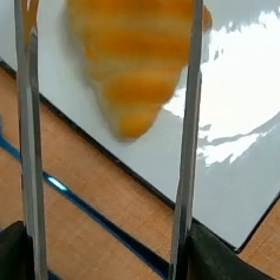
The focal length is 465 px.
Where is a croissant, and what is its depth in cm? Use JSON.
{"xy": [136, 11], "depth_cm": 24.2}
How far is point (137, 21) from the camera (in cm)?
24.4
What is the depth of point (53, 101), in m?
0.276
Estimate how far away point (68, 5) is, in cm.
25.8
